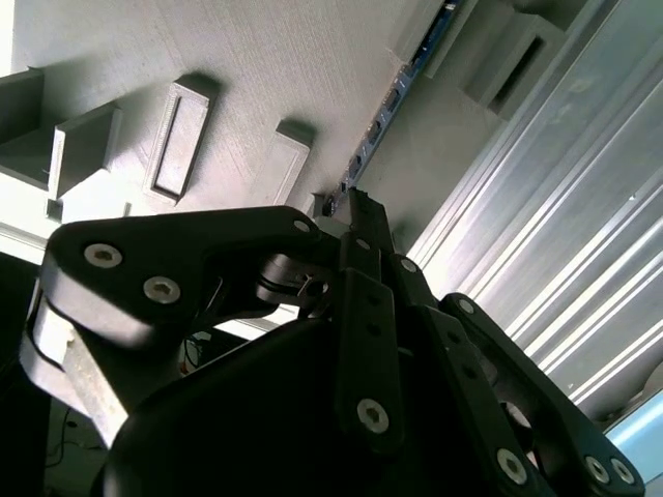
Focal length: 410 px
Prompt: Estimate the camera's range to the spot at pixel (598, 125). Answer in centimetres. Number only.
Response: 19.0

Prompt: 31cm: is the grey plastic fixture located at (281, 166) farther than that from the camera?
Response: nope

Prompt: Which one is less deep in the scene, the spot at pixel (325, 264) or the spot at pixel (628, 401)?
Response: spot at pixel (325, 264)

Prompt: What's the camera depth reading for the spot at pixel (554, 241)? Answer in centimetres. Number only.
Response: 22.3

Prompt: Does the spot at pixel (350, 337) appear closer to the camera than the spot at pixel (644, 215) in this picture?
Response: yep

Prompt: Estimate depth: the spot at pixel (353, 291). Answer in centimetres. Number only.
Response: 9.6

